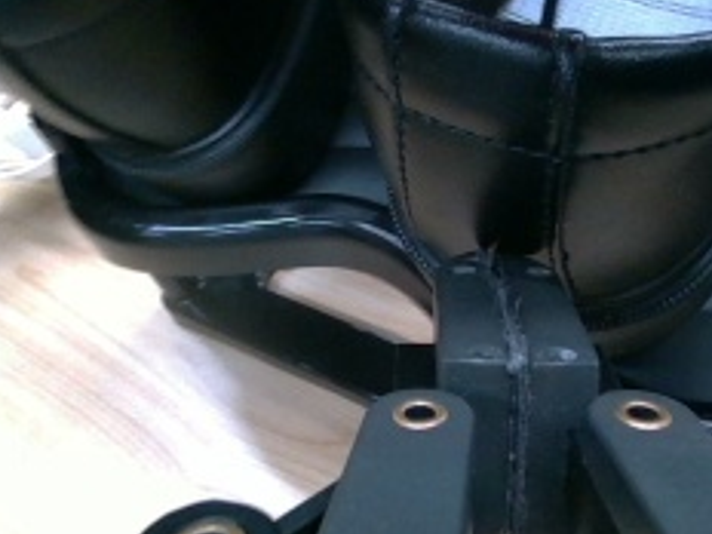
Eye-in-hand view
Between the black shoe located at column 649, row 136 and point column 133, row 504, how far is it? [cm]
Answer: The distance is about 26.5 cm.
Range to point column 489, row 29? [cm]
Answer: 7.7 cm.
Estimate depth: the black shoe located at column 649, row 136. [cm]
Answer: The black shoe located at column 649, row 136 sits about 8.0 cm away.
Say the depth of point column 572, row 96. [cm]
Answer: The depth is 7.7 cm.
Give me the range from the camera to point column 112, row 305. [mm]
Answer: Somewhere near 350 mm.
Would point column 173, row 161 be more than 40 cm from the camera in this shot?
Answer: Nope
